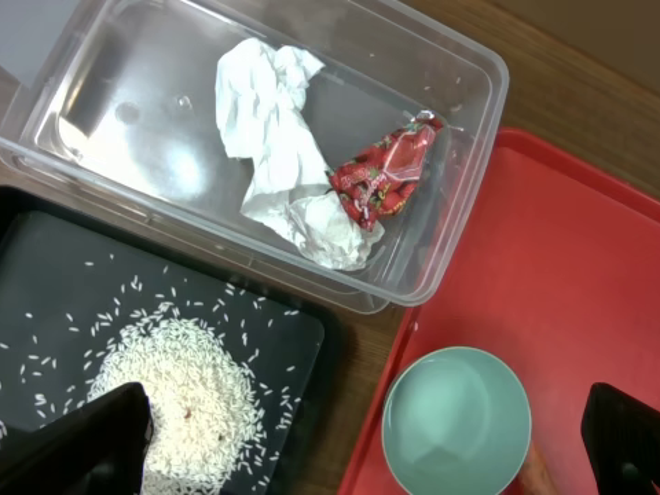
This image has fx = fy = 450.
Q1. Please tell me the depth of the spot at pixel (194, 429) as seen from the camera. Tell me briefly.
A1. Maybe 34.3 cm.

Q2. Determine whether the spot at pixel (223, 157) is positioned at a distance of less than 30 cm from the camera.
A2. nope

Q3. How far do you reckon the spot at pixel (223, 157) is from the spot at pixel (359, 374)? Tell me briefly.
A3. Straight line: 20.8 cm.

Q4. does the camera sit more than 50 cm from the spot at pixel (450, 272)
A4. nope

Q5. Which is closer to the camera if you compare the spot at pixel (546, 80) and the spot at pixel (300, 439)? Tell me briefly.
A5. Should be the spot at pixel (300, 439).

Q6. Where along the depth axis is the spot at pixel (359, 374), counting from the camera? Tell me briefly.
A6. 36.8 cm or so.

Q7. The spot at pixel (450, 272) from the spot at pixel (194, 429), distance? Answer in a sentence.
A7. I get 23.9 cm.

